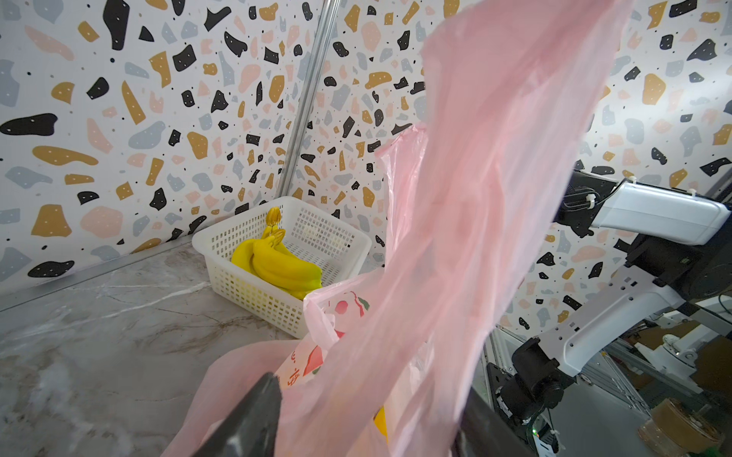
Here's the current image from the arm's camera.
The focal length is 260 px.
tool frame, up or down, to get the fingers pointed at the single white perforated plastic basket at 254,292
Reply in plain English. Move the gripper down.
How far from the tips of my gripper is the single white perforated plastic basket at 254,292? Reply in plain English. approx 37.2 centimeters
